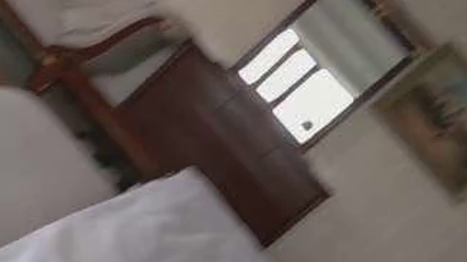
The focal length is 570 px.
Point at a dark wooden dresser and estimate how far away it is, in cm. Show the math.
Pixel: (195, 115)
Endpoints: (155, 75), (293, 222)
Apparent span = √((293 - 155)² + (222 - 75)²) = 202 px
Actual span ≈ 111.6 cm
Depth = focal length · actual span / apparent span = 570 · 111.6 / 202 = 314.9 cm
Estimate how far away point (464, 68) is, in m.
3.36
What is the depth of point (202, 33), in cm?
356.6
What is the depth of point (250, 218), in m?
3.17
